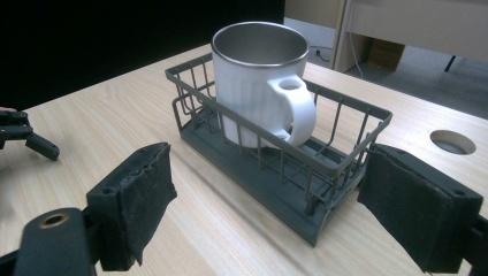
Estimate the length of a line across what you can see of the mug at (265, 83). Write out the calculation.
Real size ~ 7.8 cm
Edge pixels: (215, 89), (302, 80)
Size in the image = sqrt((302 - 215)**2 + (89 - 80)**2) = 87 px
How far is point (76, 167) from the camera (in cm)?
32.8
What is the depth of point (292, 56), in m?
0.25
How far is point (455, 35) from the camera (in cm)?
123.5
